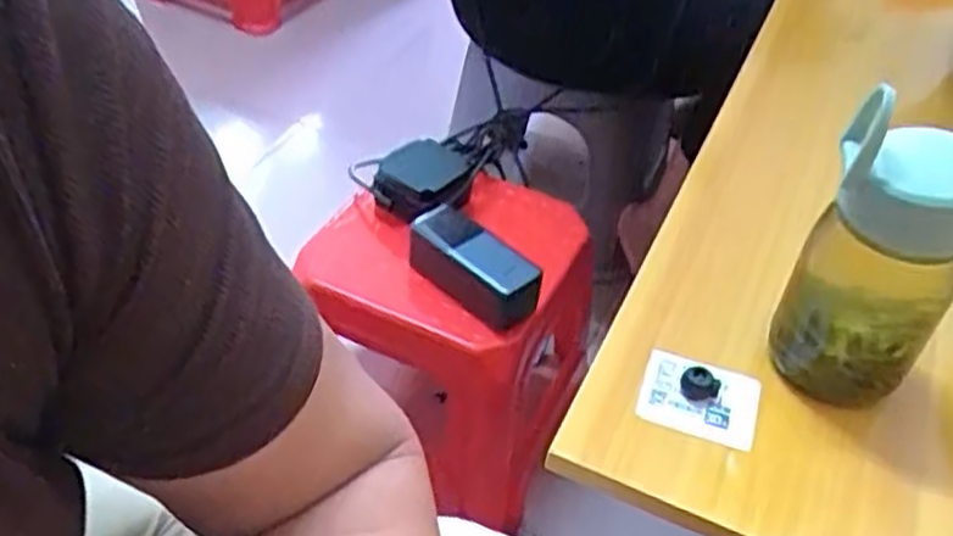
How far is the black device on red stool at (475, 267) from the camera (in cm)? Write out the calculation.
Opposite edges: (412, 221), (533, 311)
Actual size parallel to the image plane ≈ 13.6 cm
Apparent size = √((533 - 412)² + (311 - 221)²) = 151 px
Focal length ≈ 890 px
Depth = focal length · actual size / apparent size = 890 · 13.6 / 151 = 80.2 cm
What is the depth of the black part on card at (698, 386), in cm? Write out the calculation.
Opposite edges: (679, 383), (721, 383)
Actual size parallel to the image plane ≈ 2.2 cm
Apparent size = 721 - 679 = 42 px
Depth = focal length · actual size / apparent size = 890 · 2.2 / 42 = 46.6 cm
